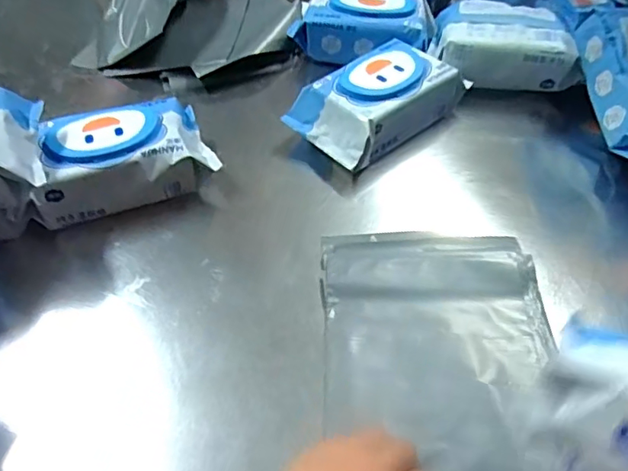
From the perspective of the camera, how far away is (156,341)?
1.532 ft

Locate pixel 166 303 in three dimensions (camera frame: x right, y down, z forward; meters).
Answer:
(-0.136, 0.063, 0.486)

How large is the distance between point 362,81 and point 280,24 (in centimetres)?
21.6

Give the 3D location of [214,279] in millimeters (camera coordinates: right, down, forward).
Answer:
(-95, 42, 504)

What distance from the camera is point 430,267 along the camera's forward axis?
49.7 centimetres

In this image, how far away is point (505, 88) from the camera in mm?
655

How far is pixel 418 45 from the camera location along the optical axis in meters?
0.662

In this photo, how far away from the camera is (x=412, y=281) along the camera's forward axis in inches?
19.32

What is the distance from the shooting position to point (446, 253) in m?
0.505

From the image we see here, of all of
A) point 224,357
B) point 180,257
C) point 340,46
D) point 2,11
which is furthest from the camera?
point 2,11

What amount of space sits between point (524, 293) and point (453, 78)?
26.6 centimetres

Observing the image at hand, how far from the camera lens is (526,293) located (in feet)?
1.563

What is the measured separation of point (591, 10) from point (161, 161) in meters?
0.506

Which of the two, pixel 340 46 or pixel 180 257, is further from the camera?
pixel 340 46

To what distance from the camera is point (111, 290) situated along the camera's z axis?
1.624ft

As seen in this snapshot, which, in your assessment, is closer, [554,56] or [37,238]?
[37,238]

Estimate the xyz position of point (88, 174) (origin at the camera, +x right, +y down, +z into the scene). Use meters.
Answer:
(-0.218, -0.059, 0.510)

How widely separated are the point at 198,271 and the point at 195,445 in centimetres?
16.1

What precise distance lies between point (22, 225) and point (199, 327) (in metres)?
0.213

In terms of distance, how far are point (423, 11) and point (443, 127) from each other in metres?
0.163

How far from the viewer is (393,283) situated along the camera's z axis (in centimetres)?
49.1

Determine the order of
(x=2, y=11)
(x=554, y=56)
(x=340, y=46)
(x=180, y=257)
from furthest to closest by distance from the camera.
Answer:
(x=2, y=11) > (x=340, y=46) > (x=554, y=56) > (x=180, y=257)

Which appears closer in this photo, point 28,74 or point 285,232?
point 285,232
